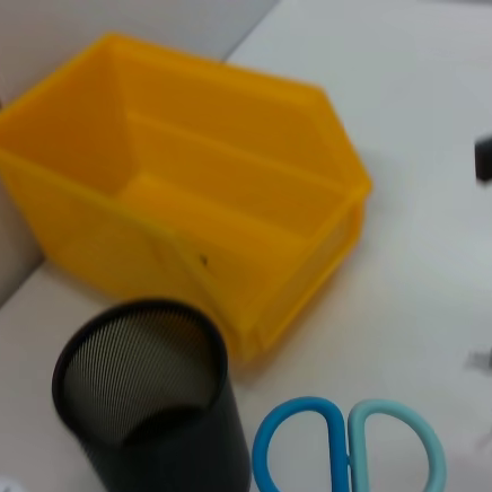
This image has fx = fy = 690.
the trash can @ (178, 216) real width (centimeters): 24.1
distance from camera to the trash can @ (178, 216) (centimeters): 54.3
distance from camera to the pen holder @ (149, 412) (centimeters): 40.7
